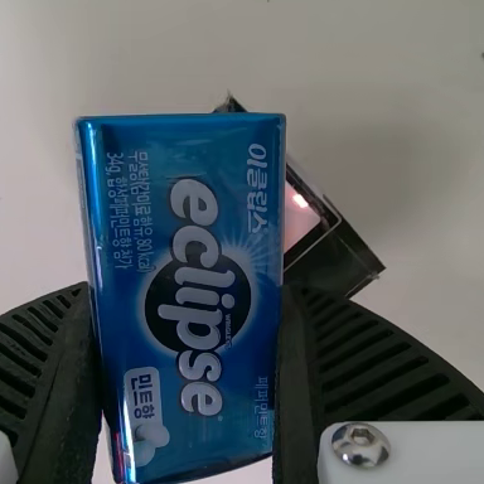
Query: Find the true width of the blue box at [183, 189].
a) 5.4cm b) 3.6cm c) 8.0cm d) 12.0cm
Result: b) 3.6cm
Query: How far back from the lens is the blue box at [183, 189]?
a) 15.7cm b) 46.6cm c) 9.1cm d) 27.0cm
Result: c) 9.1cm
